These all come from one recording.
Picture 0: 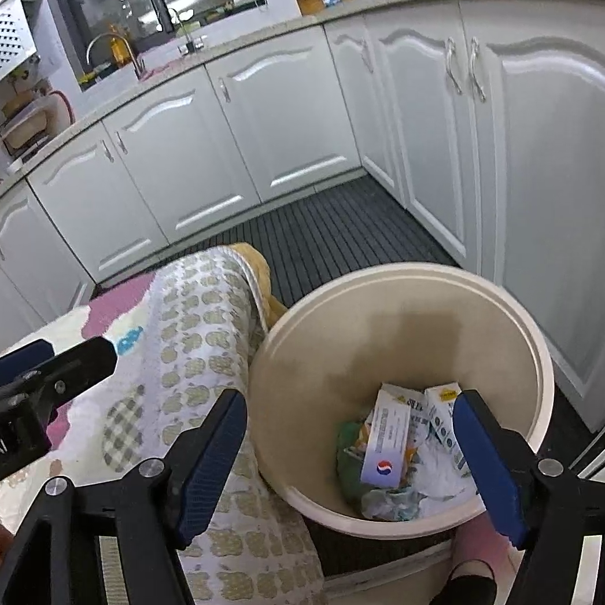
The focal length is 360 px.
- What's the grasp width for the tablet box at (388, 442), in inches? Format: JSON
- {"result_in": 1.9}
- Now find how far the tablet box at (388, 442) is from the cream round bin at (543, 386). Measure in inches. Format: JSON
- {"result_in": 8.8}
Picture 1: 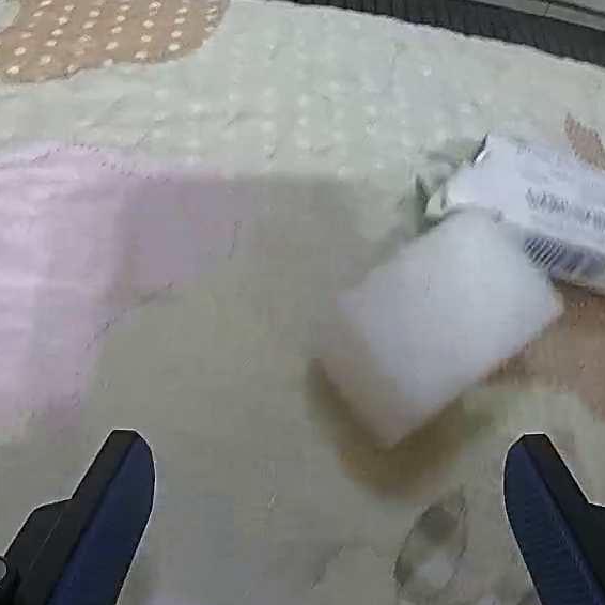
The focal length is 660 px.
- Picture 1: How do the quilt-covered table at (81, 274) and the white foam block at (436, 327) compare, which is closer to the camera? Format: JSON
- {"result": "white foam block"}
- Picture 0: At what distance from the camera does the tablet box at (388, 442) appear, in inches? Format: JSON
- {"result_in": 16.1}
